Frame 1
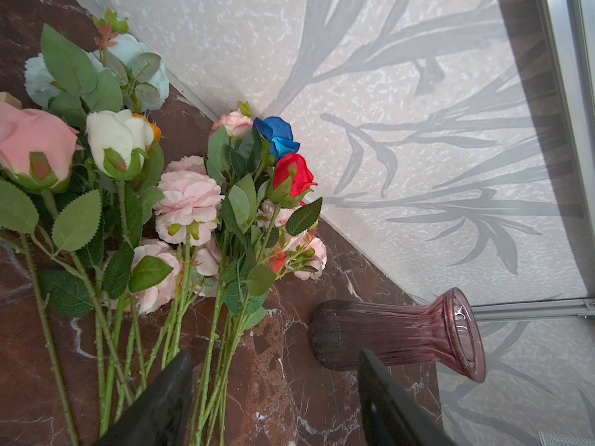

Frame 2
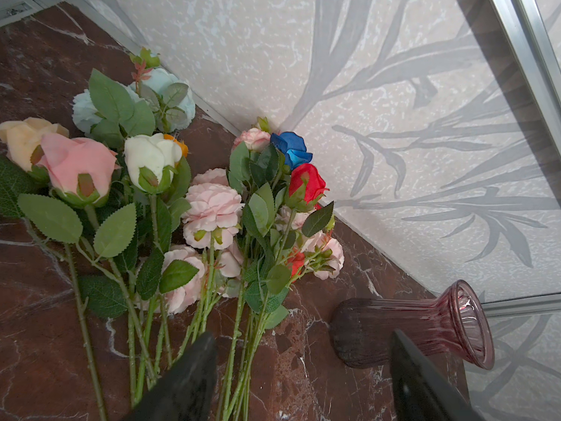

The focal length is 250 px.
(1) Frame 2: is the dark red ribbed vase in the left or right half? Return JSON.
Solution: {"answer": "right"}
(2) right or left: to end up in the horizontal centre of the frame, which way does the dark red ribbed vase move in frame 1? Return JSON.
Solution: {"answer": "left"}
